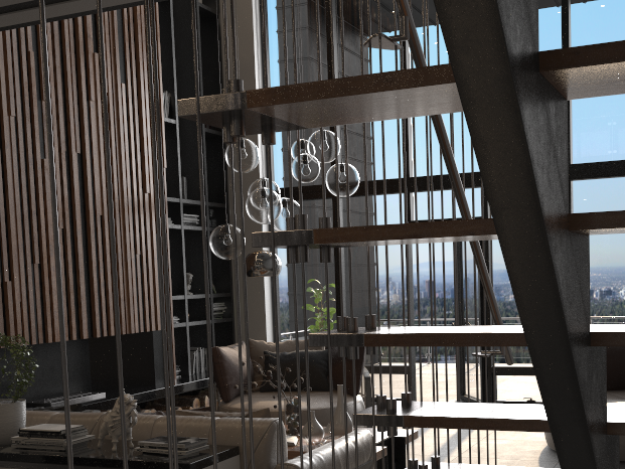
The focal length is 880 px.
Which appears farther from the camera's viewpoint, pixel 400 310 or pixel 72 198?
pixel 400 310

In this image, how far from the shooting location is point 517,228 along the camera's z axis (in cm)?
135

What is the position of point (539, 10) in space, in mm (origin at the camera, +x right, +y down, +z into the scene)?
(2311, -2244, 9219)

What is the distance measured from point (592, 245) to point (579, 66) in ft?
26.2

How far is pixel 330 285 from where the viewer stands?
33.3 feet

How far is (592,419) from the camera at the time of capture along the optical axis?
68.0 inches

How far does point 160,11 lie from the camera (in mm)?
9694

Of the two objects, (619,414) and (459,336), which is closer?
(459,336)

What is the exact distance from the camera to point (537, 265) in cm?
139

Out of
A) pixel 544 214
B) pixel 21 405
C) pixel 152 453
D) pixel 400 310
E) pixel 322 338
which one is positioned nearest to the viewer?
pixel 544 214

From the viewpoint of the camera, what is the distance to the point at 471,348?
976 cm

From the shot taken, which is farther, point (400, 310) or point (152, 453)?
point (400, 310)

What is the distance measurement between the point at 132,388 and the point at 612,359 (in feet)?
14.7

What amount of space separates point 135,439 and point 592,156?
621 centimetres

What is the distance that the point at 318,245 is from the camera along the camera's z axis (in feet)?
5.87

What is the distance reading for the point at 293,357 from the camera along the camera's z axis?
824cm

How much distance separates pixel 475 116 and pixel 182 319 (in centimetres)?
850

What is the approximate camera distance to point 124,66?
8612 millimetres

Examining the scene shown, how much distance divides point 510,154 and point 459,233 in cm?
37

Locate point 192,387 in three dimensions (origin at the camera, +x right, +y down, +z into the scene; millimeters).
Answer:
(-1223, 1565, 8923)

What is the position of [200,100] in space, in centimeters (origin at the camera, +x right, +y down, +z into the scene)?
(-19, -23, 157)

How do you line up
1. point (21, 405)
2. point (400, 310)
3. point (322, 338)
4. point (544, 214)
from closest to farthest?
point (544, 214) < point (322, 338) < point (21, 405) < point (400, 310)

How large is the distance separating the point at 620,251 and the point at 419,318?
6914 mm
